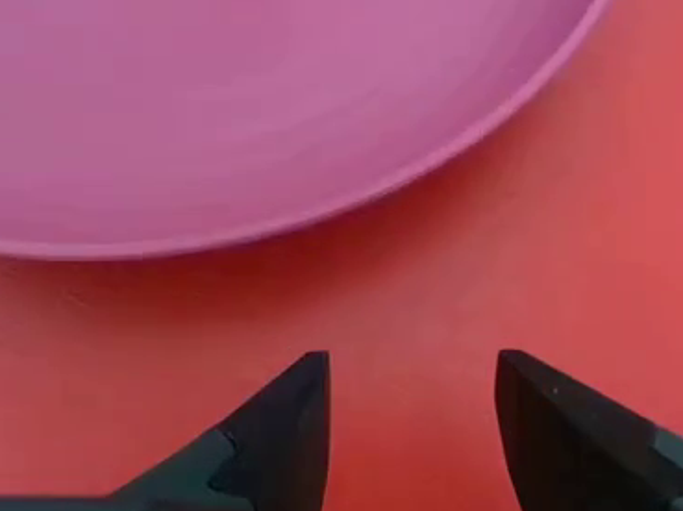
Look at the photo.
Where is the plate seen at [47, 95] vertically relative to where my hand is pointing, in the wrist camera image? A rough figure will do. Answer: 4 cm up.
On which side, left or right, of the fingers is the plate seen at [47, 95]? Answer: Left.
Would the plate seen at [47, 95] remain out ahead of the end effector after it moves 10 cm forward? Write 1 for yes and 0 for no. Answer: 0
